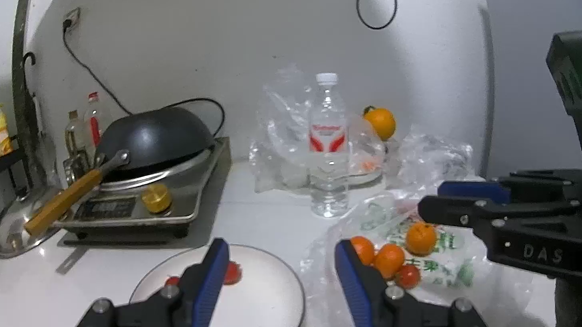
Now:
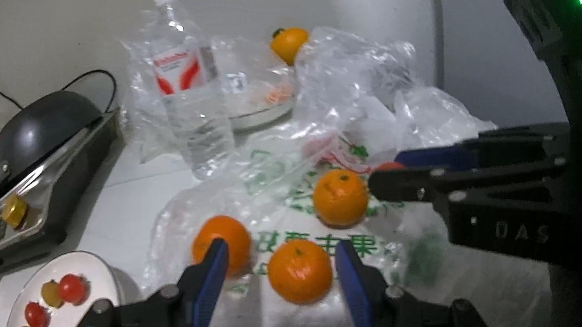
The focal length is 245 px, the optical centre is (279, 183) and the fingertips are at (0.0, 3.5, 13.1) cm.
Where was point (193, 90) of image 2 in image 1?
[336, 154]
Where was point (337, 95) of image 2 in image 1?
[422, 175]
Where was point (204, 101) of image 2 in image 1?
[341, 163]
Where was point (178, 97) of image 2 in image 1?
[324, 155]
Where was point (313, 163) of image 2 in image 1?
[404, 218]
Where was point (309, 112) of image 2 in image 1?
[404, 184]
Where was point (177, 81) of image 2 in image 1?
[328, 145]
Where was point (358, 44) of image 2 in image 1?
[439, 143]
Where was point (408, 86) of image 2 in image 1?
[464, 174]
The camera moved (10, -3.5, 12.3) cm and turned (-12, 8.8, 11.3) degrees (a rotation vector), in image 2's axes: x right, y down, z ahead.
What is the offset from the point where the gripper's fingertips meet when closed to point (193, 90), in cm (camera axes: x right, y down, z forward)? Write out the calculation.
In image 1: (336, 154)
Lens distortion: too large to triangulate
Depth by eye ≈ 22.2 cm
Right of the camera ≈ -8.6 cm
Down from the camera ≈ -9.3 cm
From the fingertips = (right, down, depth) - fingertips = (-8.6, -9.3, 22.2) - (0.0, 3.5, 13.1) = (-8.6, -12.8, 9.1) cm
Would closing now pinch that exact spot? no
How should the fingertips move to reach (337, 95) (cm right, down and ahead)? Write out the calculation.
In image 1: (422, 175)
Lens distortion: too large to triangulate
Depth by eye ≈ 22.4 cm
Right of the camera ≈ 5.7 cm
Down from the camera ≈ -8.7 cm
From the fingertips = (right, down, depth) - fingertips = (5.7, -8.7, 22.4) - (0.0, 3.5, 13.1) = (5.7, -12.2, 9.3) cm
Would closing now pinch that exact spot? no
